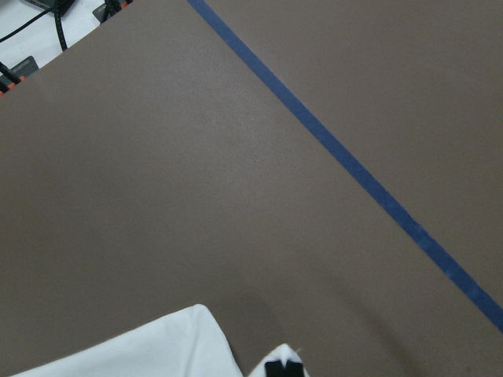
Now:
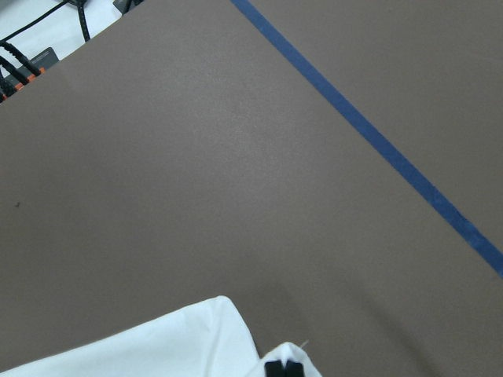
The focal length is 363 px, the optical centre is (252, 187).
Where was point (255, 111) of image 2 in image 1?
[221, 119]
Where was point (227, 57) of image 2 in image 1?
[195, 68]
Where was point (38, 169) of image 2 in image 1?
[13, 176]
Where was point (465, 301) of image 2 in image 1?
[413, 300]
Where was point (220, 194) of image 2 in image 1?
[186, 199]
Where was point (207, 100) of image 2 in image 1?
[175, 109]
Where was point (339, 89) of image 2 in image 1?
[300, 98]
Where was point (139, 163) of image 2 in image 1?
[110, 170]
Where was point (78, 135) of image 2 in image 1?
[52, 143]
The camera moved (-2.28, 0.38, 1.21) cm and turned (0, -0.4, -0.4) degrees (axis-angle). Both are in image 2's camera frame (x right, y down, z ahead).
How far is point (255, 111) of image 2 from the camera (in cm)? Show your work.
In image 1: (221, 119)
Lens distortion: small
Without the rotation = (221, 119) rotated by (0, 0.4, 0.4) degrees = (224, 119)
Disparity in x = 224 - 255 = -31 px
Pixels from centre = 224 - 252 = -28 px
Depth = (focal length × move right - pixels from centre × move ahead) / disparity = (363 × (-2.28) - (-28) × 1.21) / (-31) = (-827.64 - (-33.88)) / (-31) = -793.76 / (-31) = 25.6 cm
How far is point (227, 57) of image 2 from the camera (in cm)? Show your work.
In image 1: (195, 68)
Lens distortion: small
Without the rotation = (195, 68) rotated by (0, 0.4, 0.4) degrees = (198, 68)
Disparity in x = 198 - 227 = -29 px
Pixels from centre = 198 - 252 = -54 px
Depth = (focal length × move right - pixels from centre × move ahead) / disparity = (363 × (-2.28) - (-54) × 1.21) / (-29) = (-827.64 - (-65.34)) / (-29) = -762.3 / (-29) = 26.3 cm
